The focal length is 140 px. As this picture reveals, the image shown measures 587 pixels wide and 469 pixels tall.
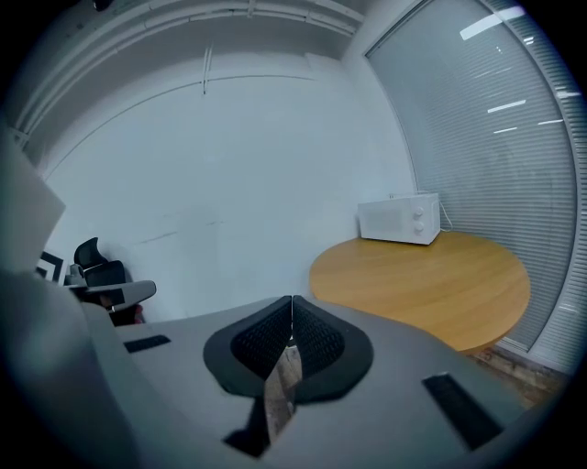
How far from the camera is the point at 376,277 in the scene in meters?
0.431

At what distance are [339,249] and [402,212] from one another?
0.394 m

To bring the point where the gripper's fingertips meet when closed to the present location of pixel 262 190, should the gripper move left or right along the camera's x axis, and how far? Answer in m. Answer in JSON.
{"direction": "left", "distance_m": 0.171}

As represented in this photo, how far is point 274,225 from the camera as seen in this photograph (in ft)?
2.461

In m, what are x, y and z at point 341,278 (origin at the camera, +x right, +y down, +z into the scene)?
(0.168, 0.175, 0.478)

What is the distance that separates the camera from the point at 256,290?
0.756m

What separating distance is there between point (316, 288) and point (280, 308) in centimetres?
40.5

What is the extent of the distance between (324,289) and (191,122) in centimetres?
107.3

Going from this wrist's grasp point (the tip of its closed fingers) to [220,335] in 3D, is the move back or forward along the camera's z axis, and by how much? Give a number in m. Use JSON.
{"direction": "back", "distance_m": 0.052}

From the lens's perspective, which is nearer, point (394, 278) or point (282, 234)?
point (394, 278)

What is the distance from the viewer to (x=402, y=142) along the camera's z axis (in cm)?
71.4

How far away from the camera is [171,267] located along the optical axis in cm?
59.0

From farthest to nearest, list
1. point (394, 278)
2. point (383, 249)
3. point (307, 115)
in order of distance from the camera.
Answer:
point (307, 115)
point (383, 249)
point (394, 278)

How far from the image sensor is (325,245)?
0.862m

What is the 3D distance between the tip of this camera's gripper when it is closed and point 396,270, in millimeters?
501

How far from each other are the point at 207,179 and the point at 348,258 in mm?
817

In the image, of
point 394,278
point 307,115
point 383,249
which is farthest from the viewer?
point 307,115

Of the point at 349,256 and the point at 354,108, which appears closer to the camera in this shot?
the point at 349,256

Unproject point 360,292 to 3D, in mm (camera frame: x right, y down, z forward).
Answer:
(196, 186, 374)

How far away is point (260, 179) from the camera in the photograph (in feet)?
2.297

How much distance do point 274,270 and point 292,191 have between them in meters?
0.465

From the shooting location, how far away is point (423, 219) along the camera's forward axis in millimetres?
493

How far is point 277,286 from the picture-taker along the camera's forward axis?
79.4 cm

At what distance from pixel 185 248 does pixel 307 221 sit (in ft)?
2.288

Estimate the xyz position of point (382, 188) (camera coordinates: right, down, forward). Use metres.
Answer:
(0.702, -0.349, 0.979)

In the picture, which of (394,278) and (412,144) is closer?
(394,278)

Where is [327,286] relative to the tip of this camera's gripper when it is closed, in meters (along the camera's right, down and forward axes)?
(0.117, 0.137, 0.344)
